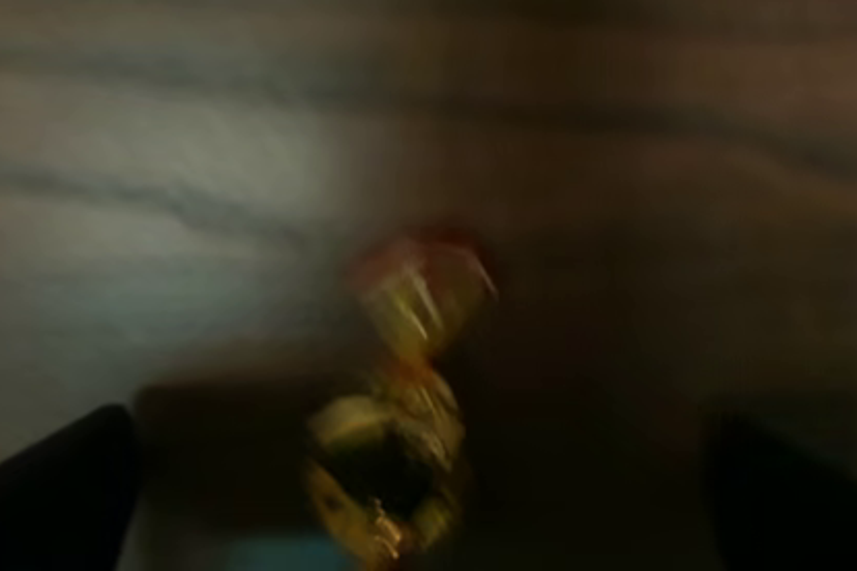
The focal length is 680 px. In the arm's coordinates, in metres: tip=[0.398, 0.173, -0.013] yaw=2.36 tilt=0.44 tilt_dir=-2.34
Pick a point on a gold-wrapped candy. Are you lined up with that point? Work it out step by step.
Gold-wrapped candy: at (390, 427)
Where the gripper would land: (430, 413)
Gap right in the image ≈ -0.006 m
Gap up in the image ≈ 0.001 m
Image right, in the arm's axes = (cos(yaw), sin(yaw)) = (cos(2.36), sin(2.36)) = (-0.710, 0.704)
Image up, in the arm's axes = (-sin(yaw), cos(yaw)) = (-0.704, -0.710)
Move = gap right × image right + gap up × image up = -0.006 × (-0.710, 0.704) + 0.001 × (-0.704, -0.710) = (0.004, -0.005) m
New position = tip + move = (0.398, 0.173) + (0.004, -0.005) = (0.402, 0.168) m
Length of the move = √(0.004² + (-0.005)²) = 0.006 m
Lined up (within 0.02 m)? 0.006 < 0.02, so yes
